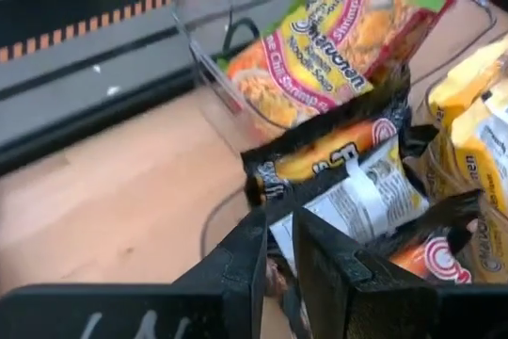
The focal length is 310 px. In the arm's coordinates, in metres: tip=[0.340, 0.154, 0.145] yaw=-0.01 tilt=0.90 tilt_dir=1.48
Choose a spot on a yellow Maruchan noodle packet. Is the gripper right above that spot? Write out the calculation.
Yellow Maruchan noodle packet: pixel (501, 132)
Spot straight below the gripper: (248, 296)
Gap right in the picture ≈ 0.173 m
Gap up in the picture ≈ 0.096 m
Picture right, in the arm's axes = (cos(yaw), sin(yaw)) = (cos(-0.01), sin(-0.01)) = (1.000, -0.010)
Picture up, in the arm's axes = (-sin(yaw), cos(yaw)) = (0.010, 1.000)
Move = gap right × picture right + gap up × picture up = 0.173 × (1.000, -0.010) + 0.096 × (0.010, 1.000) = (0.174, 0.094) m
New position = tip + move = (0.340, 0.154) + (0.174, 0.094) = (0.514, 0.248) m
Length of the move = √(0.174² + 0.094²) = 0.198 m
Lined up (within 0.02 m)? 0.198 ≥ 0.02, so no
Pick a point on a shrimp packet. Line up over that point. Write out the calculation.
Shrimp packet: pixel (337, 42)
Spot straight below the gripper: (248, 296)
Gap right in the picture ≈ 0.078 m
Gap up in the picture ≈ 0.221 m
Picture right, in the arm's axes = (cos(yaw), sin(yaw)) = (cos(-0.01), sin(-0.01)) = (1.000, -0.010)
Picture up, in the arm's axes = (-sin(yaw), cos(yaw)) = (0.010, 1.000)
Move = gap right × picture right + gap up × picture up = 0.078 × (1.000, -0.010) + 0.221 × (0.010, 1.000) = (0.080, 0.220) m
New position = tip + move = (0.340, 0.154) + (0.080, 0.220) = (0.420, 0.374) m
Length of the move = √(0.080² + 0.220²) = 0.234 m
Already lined up (within 0.02 m)? 0.234 ≥ 0.02, so no
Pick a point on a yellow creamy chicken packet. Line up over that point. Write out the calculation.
Yellow creamy chicken packet: pixel (487, 66)
Spot straight below the gripper: (248, 296)
Gap right in the picture ≈ 0.166 m
Gap up in the picture ≈ 0.143 m
Picture right, in the arm's axes = (cos(yaw), sin(yaw)) = (cos(-0.01), sin(-0.01)) = (1.000, -0.010)
Picture up, in the arm's axes = (-sin(yaw), cos(yaw)) = (0.010, 1.000)
Move = gap right × picture right + gap up × picture up = 0.166 × (1.000, -0.010) + 0.143 × (0.010, 1.000) = (0.167, 0.141) m
New position = tip + move = (0.340, 0.154) + (0.167, 0.141) = (0.507, 0.295) m
Length of the move = √(0.167² + 0.141²) = 0.219 m
Already lined up (within 0.02 m)? 0.219 ≥ 0.02, so no
